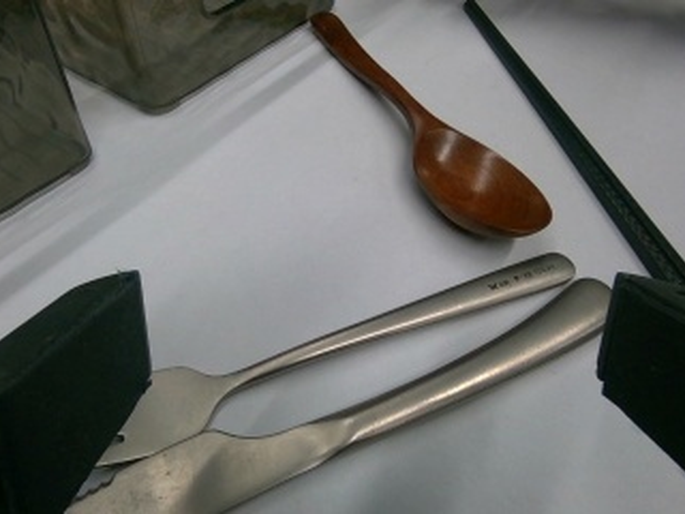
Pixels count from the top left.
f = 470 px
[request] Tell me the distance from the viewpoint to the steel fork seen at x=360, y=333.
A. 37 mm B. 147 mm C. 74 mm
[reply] B. 147 mm
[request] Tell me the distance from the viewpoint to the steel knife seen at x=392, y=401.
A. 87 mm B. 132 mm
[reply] B. 132 mm
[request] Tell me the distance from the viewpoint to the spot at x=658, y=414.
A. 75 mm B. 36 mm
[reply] A. 75 mm
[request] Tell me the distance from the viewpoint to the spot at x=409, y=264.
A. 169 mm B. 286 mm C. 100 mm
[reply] A. 169 mm
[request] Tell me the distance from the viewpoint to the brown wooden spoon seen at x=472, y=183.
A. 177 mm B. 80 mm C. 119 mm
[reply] A. 177 mm
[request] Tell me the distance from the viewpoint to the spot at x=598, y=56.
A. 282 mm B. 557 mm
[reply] A. 282 mm
